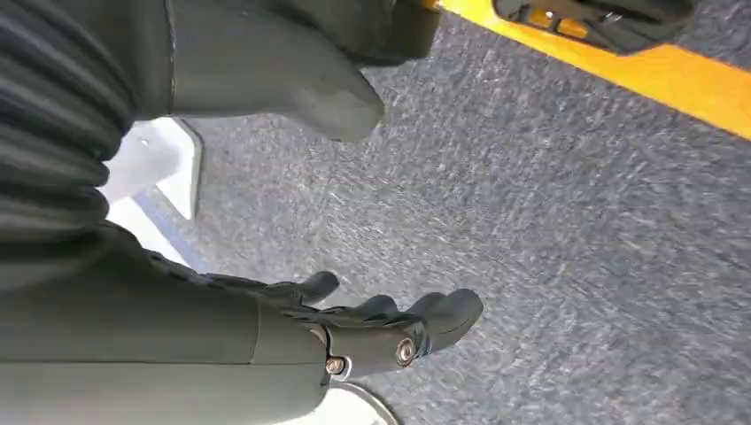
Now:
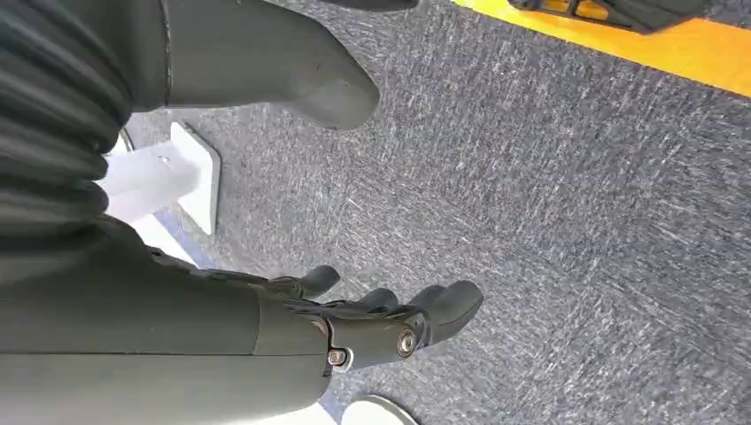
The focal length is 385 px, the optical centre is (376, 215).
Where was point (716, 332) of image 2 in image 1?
[665, 336]
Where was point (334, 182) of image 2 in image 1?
[316, 175]
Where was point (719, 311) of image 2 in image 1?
[670, 317]
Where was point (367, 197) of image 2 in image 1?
[349, 192]
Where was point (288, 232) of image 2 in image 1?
[268, 221]
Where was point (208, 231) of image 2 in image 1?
[187, 216]
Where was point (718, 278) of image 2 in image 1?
[671, 287]
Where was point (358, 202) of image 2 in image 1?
[340, 196]
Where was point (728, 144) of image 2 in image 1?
[687, 165]
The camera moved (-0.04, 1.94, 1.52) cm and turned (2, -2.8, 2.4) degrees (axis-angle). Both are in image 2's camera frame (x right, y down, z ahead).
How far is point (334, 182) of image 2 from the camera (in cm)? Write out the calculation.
Match in image 1: (316, 175)
Lens distortion: small
Without the rotation = (316, 175) rotated by (-2, 2.8, -2.4) degrees = (334, 191)
Parallax in y = 191 - 182 = 9 px, too small to triangulate
Estimated depth ≈ 87.6 cm
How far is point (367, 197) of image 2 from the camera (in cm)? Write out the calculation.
Match in image 1: (349, 192)
Lens distortion: small
Without the rotation = (349, 192) rotated by (-2, 2.8, -2.4) degrees = (367, 206)
Parallax in y = 206 - 197 = 9 px, too small to triangulate
Estimated depth ≈ 82.0 cm
